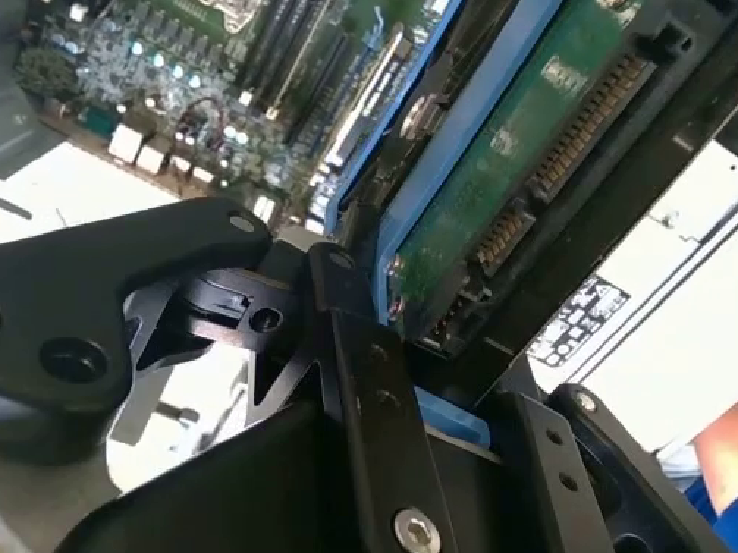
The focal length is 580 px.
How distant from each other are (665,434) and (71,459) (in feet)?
2.202

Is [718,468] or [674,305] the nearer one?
[674,305]

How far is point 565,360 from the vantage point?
34.3 centimetres

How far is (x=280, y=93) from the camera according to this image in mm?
413

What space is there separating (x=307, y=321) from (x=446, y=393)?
0.098 ft

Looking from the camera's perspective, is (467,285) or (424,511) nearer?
(424,511)

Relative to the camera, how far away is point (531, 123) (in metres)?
0.100

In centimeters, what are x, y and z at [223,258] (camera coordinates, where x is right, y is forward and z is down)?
(-2.6, 10.3, -0.3)

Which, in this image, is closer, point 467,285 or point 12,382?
point 12,382

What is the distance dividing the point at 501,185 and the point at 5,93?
0.372 metres

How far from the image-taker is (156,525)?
0.061m

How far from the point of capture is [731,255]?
50.2 centimetres

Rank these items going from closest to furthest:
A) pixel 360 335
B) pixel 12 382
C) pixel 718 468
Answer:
1. pixel 12 382
2. pixel 360 335
3. pixel 718 468

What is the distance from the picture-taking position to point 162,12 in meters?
0.389

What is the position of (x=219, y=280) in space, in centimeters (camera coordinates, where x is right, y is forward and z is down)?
(-2.7, 10.6, 0.1)

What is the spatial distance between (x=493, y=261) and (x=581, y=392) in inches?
1.67

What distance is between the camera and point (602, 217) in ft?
0.309

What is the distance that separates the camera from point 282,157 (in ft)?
1.442

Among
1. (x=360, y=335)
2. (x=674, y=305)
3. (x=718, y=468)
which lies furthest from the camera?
(x=718, y=468)

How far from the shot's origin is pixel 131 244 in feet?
0.301

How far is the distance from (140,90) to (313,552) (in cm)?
41.7

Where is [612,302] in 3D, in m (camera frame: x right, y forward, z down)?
(0.136, 0.321, 0.015)

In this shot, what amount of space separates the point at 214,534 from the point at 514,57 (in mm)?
93
